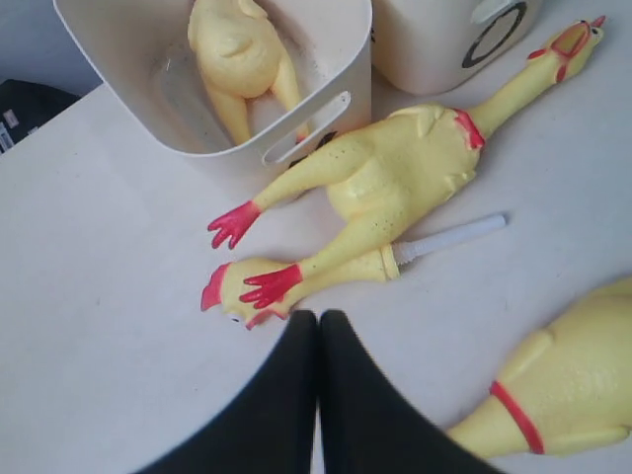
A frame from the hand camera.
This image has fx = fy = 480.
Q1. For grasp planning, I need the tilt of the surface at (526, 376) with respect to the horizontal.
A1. 28°.

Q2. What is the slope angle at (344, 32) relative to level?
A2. 88°.

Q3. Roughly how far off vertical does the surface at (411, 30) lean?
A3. 6°.

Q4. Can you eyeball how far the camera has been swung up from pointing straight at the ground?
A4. 19°.

